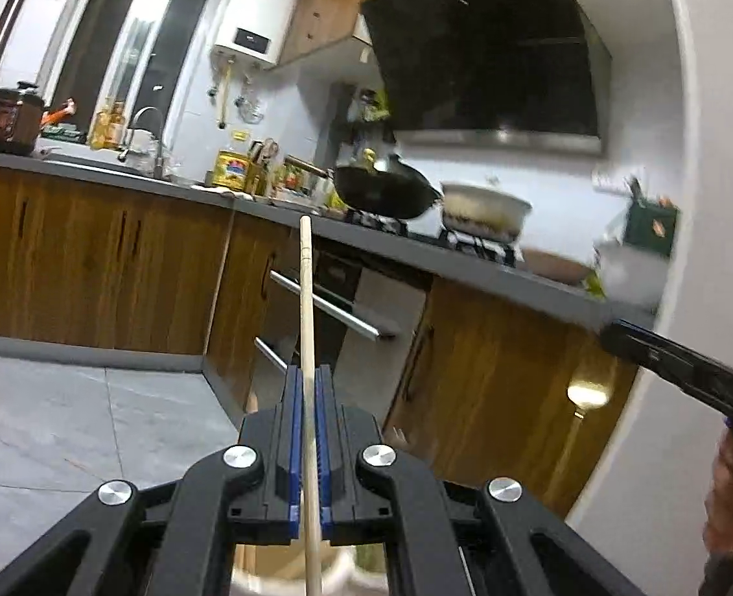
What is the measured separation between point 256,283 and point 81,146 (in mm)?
1210

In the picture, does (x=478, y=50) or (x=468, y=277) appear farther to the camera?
(x=478, y=50)

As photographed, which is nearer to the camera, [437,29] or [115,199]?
[437,29]

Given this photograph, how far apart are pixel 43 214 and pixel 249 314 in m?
0.852

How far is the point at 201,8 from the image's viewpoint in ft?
5.490

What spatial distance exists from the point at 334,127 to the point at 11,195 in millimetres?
1516

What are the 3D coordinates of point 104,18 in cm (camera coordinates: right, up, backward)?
(-131.2, 148.5, -136.6)

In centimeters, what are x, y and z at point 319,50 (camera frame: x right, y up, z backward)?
(-17.3, 108.3, -150.6)

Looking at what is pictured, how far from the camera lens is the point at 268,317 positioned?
3.937 ft

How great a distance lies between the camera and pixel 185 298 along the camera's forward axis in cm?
149.7

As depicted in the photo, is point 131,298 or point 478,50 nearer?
point 478,50

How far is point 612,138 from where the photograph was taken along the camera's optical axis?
0.939 m

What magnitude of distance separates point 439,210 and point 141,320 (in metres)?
1.223

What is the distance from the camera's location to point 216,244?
1.512 m

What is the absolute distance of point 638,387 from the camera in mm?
352

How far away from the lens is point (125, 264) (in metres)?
1.300

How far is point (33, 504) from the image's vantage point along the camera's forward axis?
23.84 inches
